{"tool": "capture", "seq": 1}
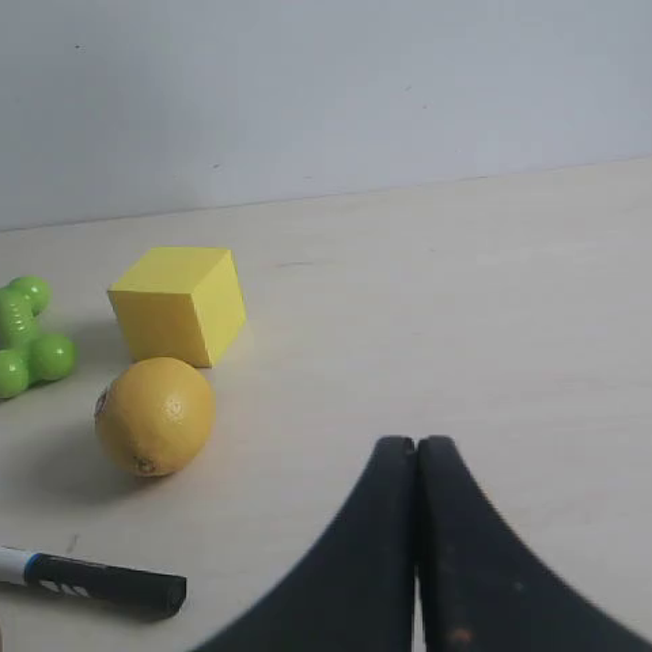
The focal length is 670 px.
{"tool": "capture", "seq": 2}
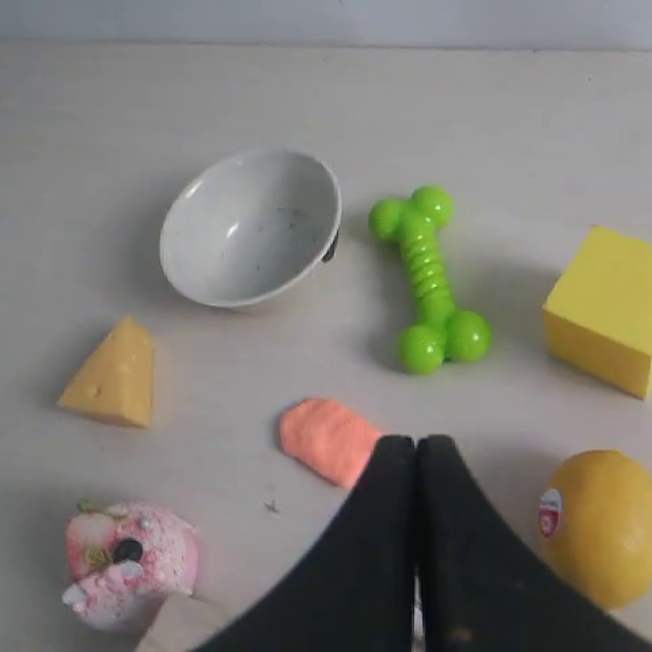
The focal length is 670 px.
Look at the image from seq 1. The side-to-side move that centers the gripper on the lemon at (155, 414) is 12.7 cm to the left.
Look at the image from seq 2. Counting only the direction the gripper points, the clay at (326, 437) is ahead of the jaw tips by 24.3 cm.
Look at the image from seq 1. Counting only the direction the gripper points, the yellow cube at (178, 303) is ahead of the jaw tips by 29.7 cm.
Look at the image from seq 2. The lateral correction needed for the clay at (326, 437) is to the left.
